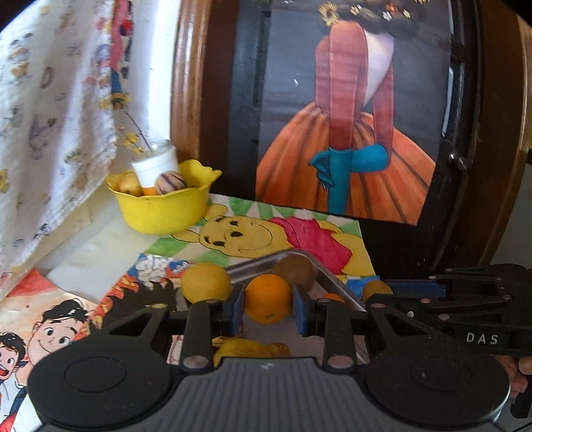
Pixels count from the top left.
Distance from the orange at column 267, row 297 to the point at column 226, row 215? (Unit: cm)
38.3 centimeters
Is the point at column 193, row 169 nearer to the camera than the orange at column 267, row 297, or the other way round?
The orange at column 267, row 297
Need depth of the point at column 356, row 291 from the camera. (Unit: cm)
31.6 centimeters
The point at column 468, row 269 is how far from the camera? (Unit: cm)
16.9 centimeters
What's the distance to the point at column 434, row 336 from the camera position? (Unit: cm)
6.1 centimeters
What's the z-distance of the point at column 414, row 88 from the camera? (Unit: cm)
57.6 centimeters
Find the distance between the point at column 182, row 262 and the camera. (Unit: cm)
35.6 centimeters
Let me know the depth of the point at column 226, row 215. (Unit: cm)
51.6 centimeters
